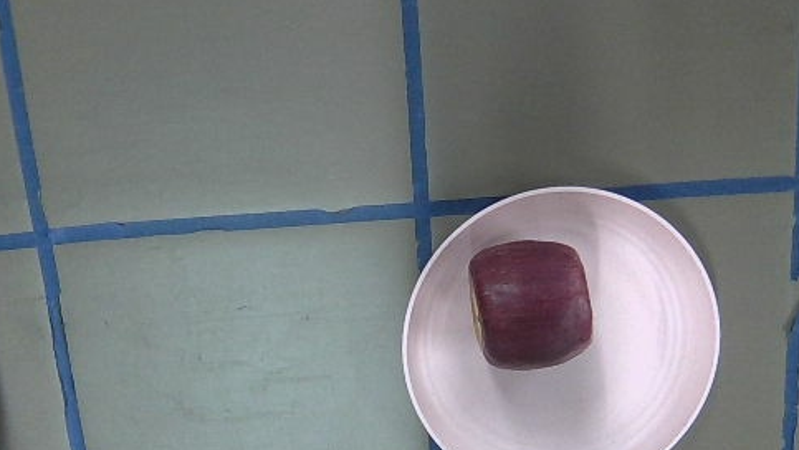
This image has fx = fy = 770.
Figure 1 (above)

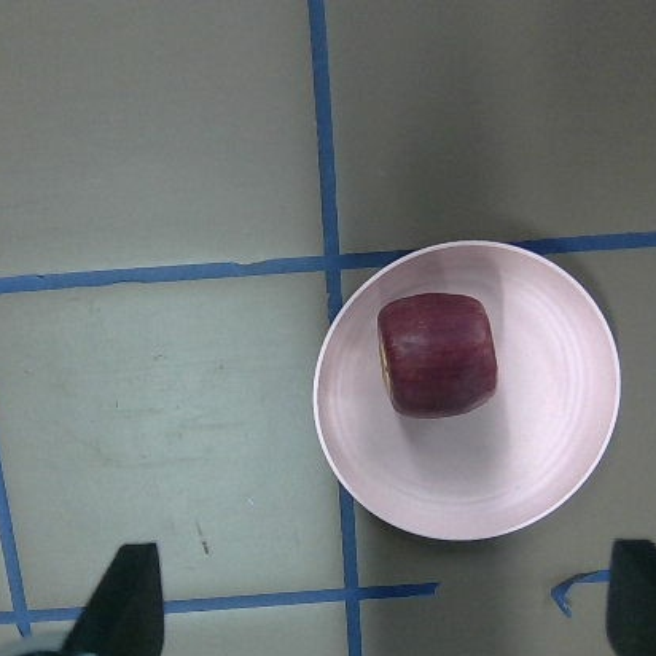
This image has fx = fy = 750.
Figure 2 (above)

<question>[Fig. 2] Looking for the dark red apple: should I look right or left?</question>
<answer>right</answer>
